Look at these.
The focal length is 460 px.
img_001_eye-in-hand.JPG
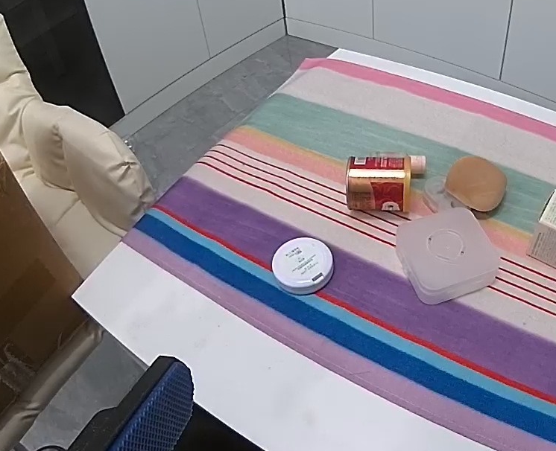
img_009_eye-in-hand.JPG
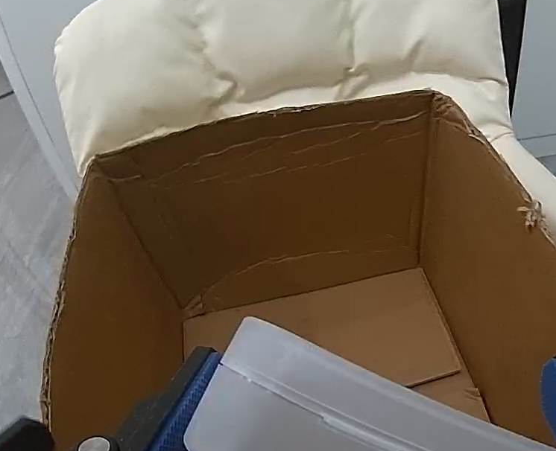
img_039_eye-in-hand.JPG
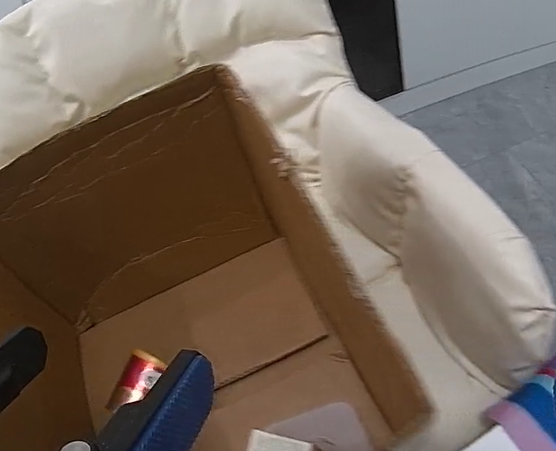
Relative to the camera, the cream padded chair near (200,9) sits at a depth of 46.6 centimetres.
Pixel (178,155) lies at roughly 38.2 centimetres from the camera.
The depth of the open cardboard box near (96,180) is 37.0 centimetres.
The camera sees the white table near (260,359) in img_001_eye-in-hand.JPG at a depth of 37.8 centimetres.
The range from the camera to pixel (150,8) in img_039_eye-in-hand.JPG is 46.6 centimetres.
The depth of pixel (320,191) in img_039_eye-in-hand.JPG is 50.8 centimetres.
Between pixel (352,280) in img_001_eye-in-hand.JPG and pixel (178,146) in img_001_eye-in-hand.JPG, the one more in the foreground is pixel (352,280) in img_001_eye-in-hand.JPG.
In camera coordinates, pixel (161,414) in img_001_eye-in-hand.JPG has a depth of 9.7 centimetres.
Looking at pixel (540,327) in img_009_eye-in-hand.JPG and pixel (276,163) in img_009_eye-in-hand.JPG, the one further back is pixel (276,163) in img_009_eye-in-hand.JPG.
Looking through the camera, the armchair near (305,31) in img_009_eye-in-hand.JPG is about 46.9 centimetres away.
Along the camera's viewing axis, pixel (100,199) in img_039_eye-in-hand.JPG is 38.5 centimetres out.
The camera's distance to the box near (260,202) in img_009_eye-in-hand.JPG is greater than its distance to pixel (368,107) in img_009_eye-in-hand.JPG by 6.1 centimetres.
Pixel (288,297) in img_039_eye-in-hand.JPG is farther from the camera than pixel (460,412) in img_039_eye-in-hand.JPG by 10.3 centimetres.
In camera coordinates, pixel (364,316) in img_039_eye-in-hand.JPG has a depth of 19.2 centimetres.
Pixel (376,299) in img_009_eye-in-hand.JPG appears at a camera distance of 44.7 centimetres.
